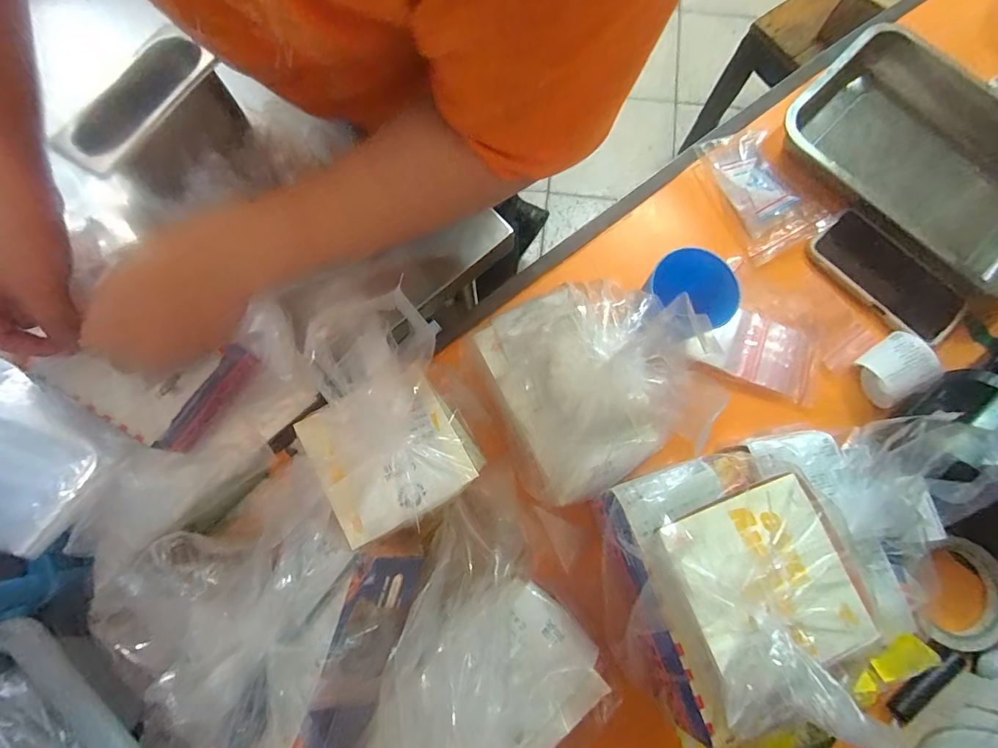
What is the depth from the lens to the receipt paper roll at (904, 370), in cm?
46.9
